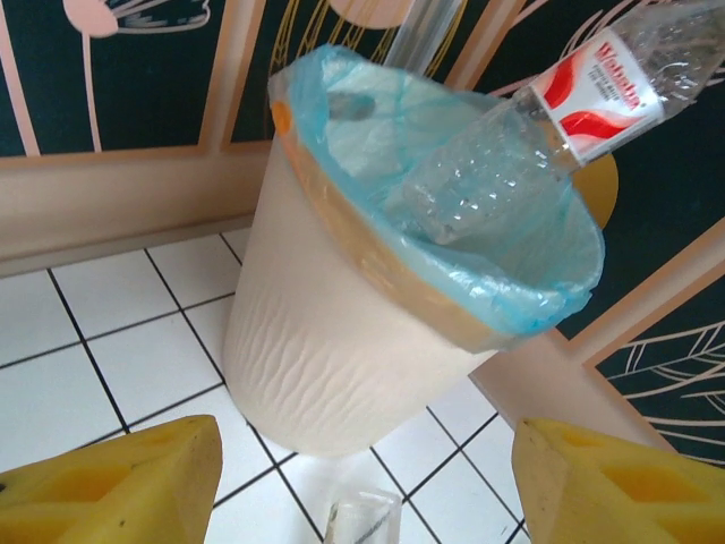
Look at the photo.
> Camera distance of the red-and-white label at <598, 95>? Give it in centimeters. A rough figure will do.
About 25 cm
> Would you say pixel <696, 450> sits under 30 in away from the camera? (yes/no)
Yes
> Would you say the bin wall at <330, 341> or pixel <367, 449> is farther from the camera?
Pixel <367, 449>
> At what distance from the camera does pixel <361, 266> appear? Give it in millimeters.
About 243 mm
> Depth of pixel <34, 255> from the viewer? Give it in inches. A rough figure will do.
About 19 in
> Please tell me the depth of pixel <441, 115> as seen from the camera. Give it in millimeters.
About 427 mm
